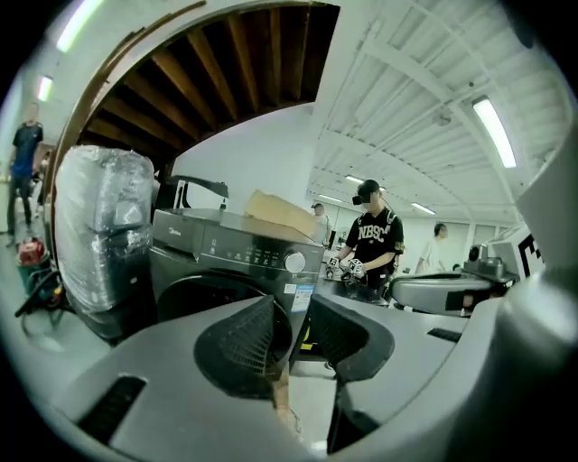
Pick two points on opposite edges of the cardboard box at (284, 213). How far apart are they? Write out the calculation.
Real size ~ 56.1 cm
Opposite edges: (249, 200), (316, 225)
Size in pixels = sqrt((316 - 249)**2 + (225 - 200)**2) = 72 px
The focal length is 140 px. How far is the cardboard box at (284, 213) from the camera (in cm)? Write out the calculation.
Distance = focal length * real size / size in pixels = 140 * 56.1 / 72 = 109.1 cm
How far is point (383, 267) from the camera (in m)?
0.948
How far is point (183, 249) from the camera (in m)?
0.351
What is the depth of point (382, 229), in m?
0.937
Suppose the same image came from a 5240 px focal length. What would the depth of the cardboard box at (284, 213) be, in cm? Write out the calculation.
Distance = focal length * real size / size in pixels = 5240 * 56.1 / 72 = 4082.8 cm
